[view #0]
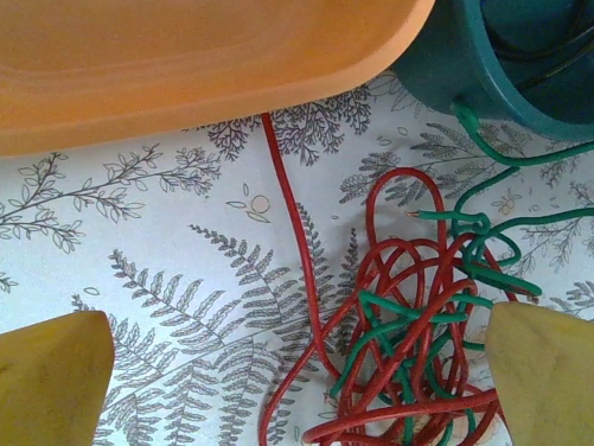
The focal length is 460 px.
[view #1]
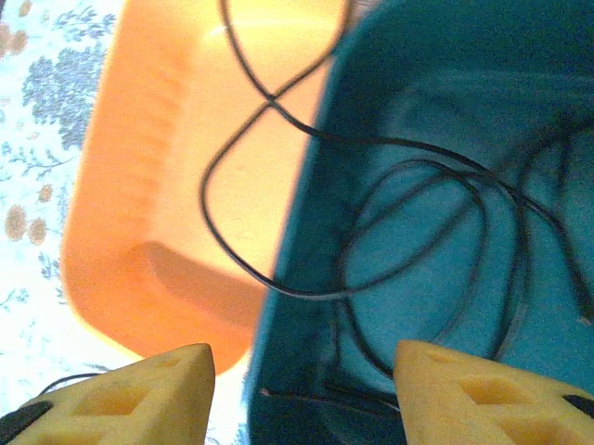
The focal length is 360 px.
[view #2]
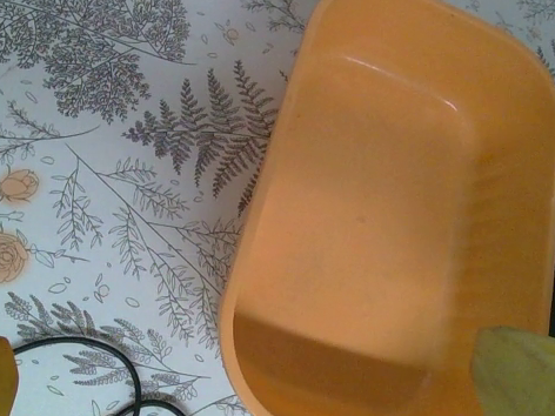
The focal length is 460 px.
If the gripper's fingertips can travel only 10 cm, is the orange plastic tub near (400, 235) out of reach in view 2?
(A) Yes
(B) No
A
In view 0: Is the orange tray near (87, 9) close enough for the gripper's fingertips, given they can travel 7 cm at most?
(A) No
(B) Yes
A
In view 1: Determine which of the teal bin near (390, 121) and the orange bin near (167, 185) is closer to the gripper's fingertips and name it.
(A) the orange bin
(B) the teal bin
B
